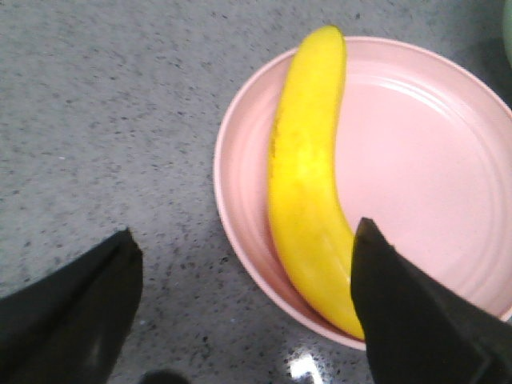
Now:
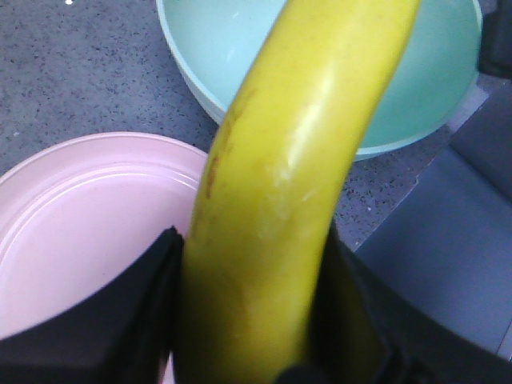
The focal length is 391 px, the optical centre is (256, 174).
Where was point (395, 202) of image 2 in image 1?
out of view
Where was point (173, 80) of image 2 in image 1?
[455, 43]
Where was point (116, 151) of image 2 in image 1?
[407, 81]
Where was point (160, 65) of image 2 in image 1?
[445, 27]
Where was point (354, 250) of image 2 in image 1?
out of view
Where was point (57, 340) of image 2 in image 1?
on the gripper
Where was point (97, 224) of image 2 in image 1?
[369, 142]
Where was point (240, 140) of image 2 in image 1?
moved
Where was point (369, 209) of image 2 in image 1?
out of view
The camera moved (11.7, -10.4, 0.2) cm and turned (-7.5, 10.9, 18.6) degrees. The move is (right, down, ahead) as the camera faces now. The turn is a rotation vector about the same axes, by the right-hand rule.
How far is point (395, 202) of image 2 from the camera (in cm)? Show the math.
Same point in image 1: out of view, so can't triangulate
Depth by eye ~ 30.5 cm
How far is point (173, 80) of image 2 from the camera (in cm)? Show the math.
Same point in image 1: (455, 43)
Lens distortion: small
With the camera's turn undone = (455, 43) rotated by (7.5, -10.9, -18.6) degrees = (320, -51)
Parallax in x = 320 - 173 = 147 px
Pixels from centre = 320 - 256 = 64 px
Depth = (focal length * move right - pixels from centre * move ahead) / parallax = (391 * 11.7 - 64 * 0.2) / 147 = (4574.7 - 12.8) / 147 = 4561.9 / 147 = 31.0 cm
